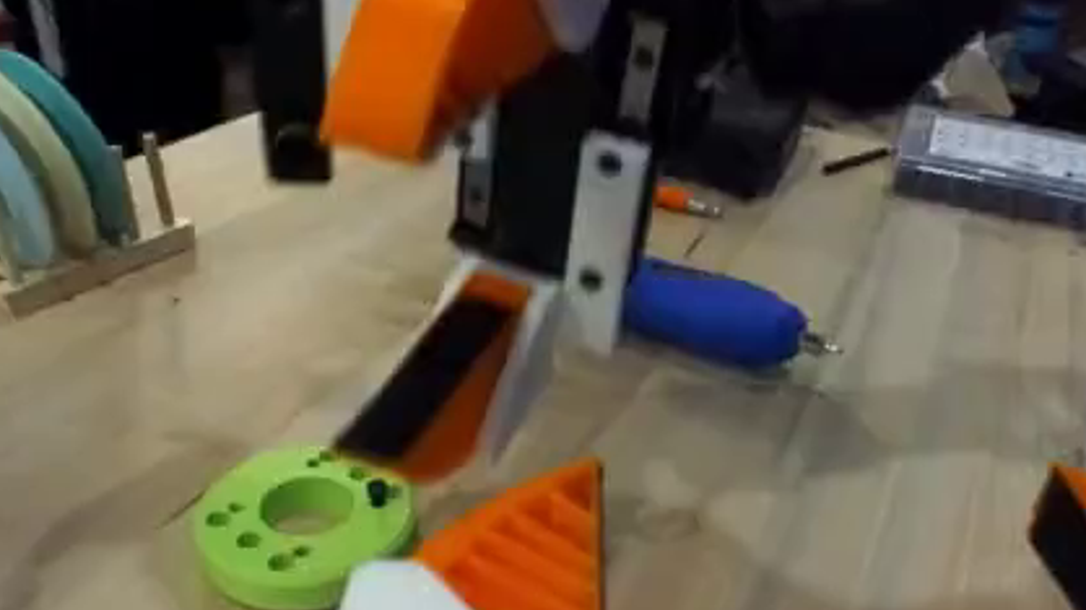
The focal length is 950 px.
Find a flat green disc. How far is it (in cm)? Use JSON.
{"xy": [302, 523], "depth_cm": 40.8}
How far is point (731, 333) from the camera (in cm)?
52.9
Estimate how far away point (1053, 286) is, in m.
0.690
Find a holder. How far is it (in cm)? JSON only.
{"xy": [97, 266], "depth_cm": 55.3}
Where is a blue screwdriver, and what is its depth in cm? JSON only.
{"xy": [702, 312], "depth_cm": 53.2}
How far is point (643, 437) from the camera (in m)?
0.488
